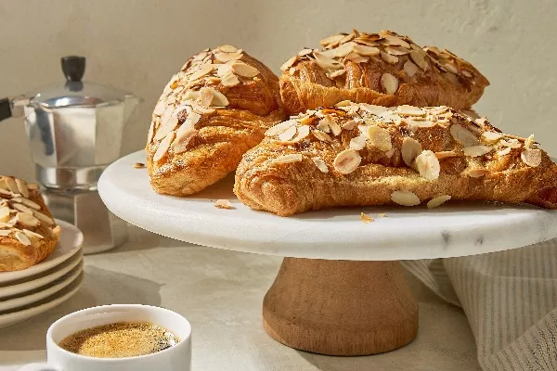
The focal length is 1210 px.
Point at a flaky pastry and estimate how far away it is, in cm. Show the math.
Position in the image: (390, 160)
Edge pixels: (242, 160), (554, 163)
Size in pixels = √((554 - 242)² + (163 - 160)²) = 312 px
True size ≈ 17.7 cm
Depth = focal length × true size / size in pixels = 1210 × 17.7 / 312 = 68.6 cm
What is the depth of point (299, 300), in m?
0.772
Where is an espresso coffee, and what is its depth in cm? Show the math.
Position in the image: (120, 340)
Edge pixels: (58, 344), (177, 338)
Size in pixels = √((177 - 58)² + (344 - 338)²) = 119 px
True size ≈ 6.0 cm
Depth = focal length × true size / size in pixels = 1210 × 6.0 / 119 = 61.0 cm
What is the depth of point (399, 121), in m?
0.704
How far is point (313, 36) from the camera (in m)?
1.064
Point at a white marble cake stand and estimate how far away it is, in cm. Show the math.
Position in the image: (336, 255)
Edge pixels: (106, 203), (555, 236)
Size in pixels = √((555 - 106)² + (236 - 203)²) = 450 px
True size ≈ 25.2 cm
Depth = focal length × true size / size in pixels = 1210 × 25.2 / 450 = 67.8 cm
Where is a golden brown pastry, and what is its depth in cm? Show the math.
Position in the image: (379, 74)
Edge pixels: (282, 74), (488, 82)
Size in pixels = √((488 - 282)² + (82 - 74)²) = 206 px
True size ≈ 13.5 cm
Depth = focal length × true size / size in pixels = 1210 × 13.5 / 206 = 79.3 cm
